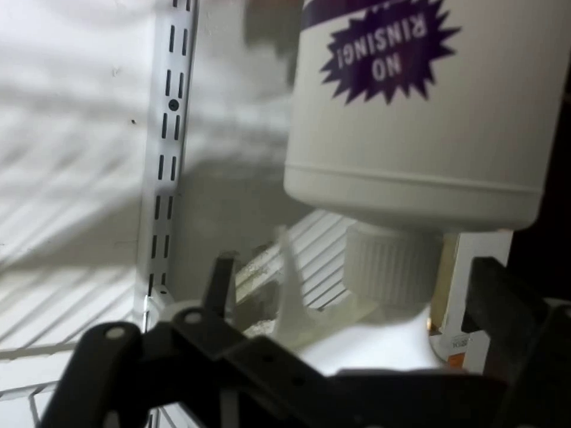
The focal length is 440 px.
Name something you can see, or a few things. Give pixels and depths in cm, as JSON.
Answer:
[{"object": "white spray bottle", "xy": [411, 137], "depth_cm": 11.7}]

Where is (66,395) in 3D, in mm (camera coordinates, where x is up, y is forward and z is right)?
(-36, 85, -43)

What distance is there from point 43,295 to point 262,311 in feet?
0.658

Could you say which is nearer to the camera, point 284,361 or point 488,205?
point 284,361

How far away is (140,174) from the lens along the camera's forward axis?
1.104 ft

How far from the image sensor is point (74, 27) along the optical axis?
290 mm

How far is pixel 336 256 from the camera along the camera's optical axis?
1.590 ft

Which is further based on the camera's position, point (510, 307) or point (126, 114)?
point (126, 114)

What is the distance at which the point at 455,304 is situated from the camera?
64.8 cm

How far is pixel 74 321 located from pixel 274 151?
0.720 ft

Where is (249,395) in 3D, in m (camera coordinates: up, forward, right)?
(-0.039, 0.093, -0.008)

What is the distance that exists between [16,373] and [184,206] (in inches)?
6.83

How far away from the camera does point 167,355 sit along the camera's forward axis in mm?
111

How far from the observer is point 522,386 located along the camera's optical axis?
0.265 ft

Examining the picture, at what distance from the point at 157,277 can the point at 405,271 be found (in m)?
0.250

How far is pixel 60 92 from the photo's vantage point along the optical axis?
0.293 metres

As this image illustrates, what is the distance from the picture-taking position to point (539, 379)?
0.277 ft

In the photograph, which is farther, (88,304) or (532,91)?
(88,304)
